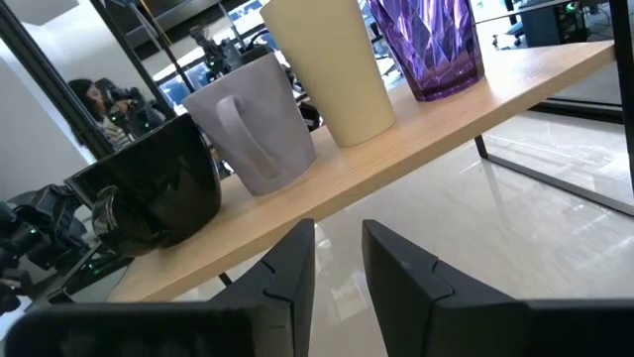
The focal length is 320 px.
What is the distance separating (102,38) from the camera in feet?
12.41

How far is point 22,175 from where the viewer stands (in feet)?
8.69

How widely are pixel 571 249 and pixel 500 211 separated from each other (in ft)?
0.27

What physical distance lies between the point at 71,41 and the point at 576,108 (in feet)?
15.58

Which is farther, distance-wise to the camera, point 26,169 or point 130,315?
point 26,169

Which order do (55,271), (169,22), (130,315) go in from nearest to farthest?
(130,315) → (55,271) → (169,22)

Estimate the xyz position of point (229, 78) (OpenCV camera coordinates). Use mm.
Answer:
(-62, -72, 232)

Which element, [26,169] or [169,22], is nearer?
[26,169]

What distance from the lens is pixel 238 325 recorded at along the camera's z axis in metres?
0.04

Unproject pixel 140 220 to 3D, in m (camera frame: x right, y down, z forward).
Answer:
(-0.135, 0.032, 0.246)

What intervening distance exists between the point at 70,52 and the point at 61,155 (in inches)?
61.72

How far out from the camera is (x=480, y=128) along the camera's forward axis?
214 millimetres

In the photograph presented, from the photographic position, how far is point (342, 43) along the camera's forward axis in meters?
0.24

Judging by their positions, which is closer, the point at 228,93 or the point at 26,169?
the point at 228,93

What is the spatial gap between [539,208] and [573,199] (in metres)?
0.03

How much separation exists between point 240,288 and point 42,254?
3.278 ft

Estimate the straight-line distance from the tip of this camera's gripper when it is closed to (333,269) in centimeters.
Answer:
28.5

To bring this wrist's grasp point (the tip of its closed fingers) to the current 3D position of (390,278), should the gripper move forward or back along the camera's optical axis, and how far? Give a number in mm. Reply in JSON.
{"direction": "back", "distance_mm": 28}

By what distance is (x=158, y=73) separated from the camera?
14.278 feet

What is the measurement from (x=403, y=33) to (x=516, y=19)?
12.824 feet

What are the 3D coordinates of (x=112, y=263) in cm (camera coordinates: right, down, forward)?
(-51.8, 21.6, 81.6)

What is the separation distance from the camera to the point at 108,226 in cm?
22.5

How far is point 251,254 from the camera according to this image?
21.8cm

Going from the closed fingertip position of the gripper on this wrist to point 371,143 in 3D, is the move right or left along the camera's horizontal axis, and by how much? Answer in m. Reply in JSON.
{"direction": "right", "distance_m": 0.036}

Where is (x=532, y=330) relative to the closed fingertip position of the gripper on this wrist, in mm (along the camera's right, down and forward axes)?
(16, 0, -71)

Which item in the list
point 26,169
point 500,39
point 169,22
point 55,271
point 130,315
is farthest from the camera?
point 169,22

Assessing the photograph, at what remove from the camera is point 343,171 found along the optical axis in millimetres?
243
